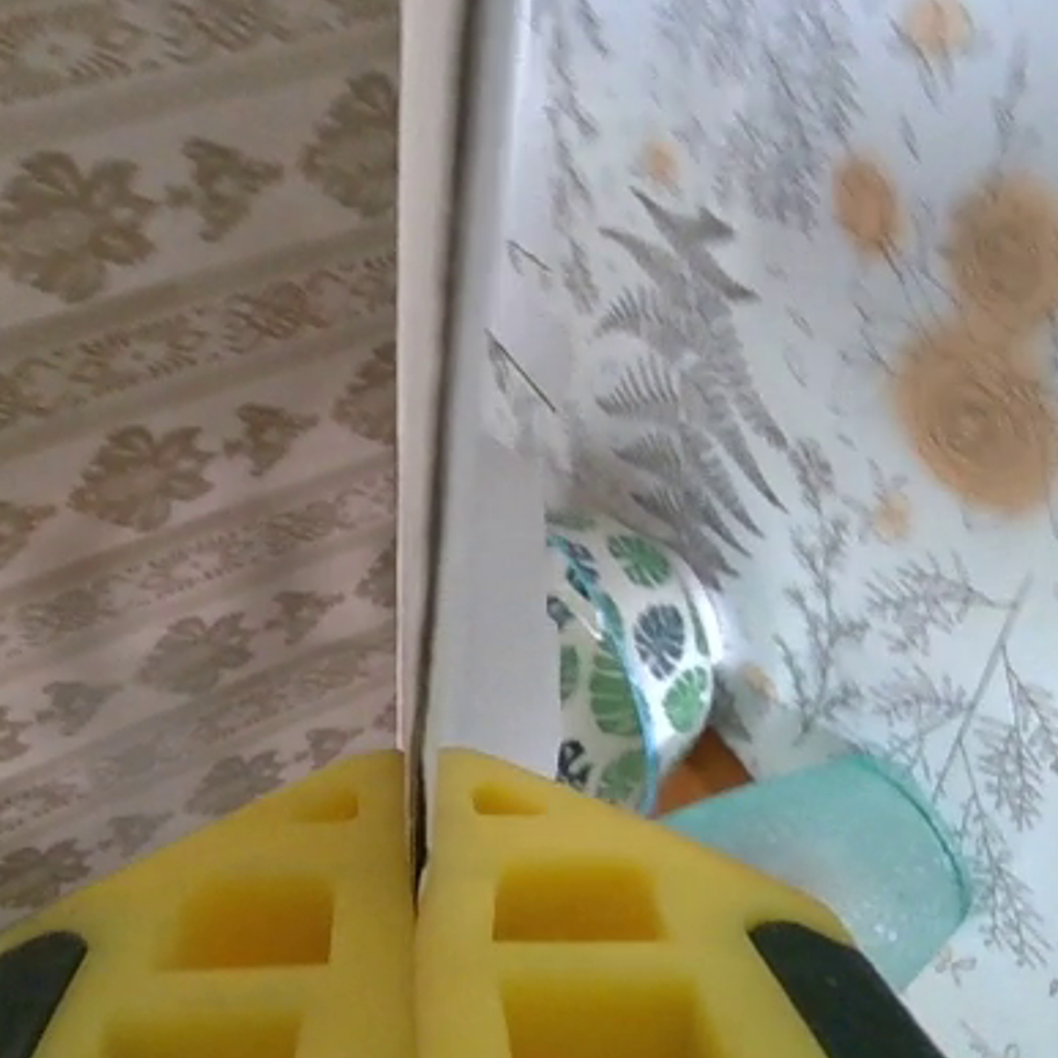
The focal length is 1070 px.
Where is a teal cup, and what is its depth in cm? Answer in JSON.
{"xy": [832, 829], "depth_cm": 28.3}
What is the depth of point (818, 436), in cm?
29.7
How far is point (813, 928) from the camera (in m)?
0.063
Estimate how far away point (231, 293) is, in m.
0.483
